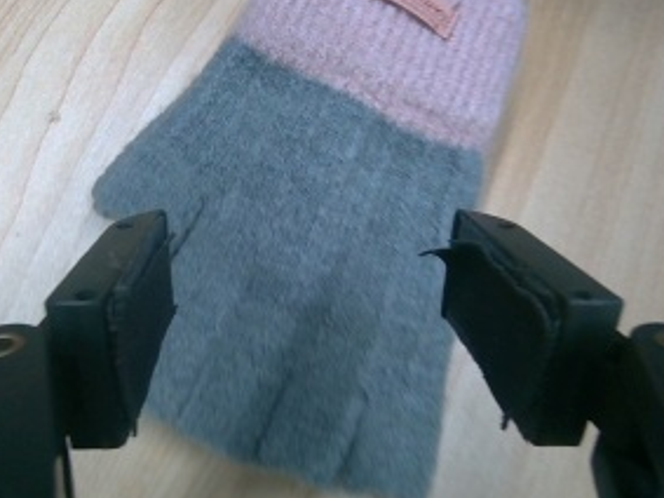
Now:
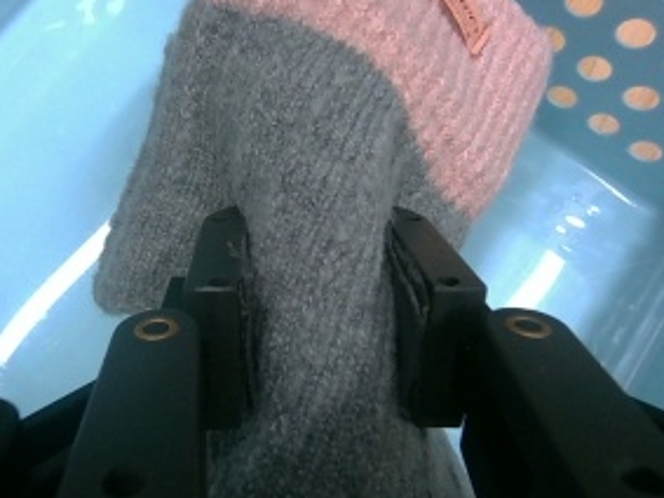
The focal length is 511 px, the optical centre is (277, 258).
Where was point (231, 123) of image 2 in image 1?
moved
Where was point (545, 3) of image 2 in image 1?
out of view
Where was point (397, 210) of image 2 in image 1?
moved
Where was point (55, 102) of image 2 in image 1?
out of view
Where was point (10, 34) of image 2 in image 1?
out of view
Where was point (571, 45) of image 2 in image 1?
out of view
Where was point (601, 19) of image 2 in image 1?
out of view
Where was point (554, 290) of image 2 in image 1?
out of view
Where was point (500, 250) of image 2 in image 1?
out of view
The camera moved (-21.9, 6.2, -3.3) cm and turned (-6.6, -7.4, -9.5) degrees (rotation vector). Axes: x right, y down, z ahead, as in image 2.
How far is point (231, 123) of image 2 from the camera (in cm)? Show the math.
Same point in image 1: it moved, so can't triangulate
Estimated depth: about 10.7 cm
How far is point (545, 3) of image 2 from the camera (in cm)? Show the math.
Same point in image 1: out of view, so can't triangulate
Estimated depth: about 12.6 cm
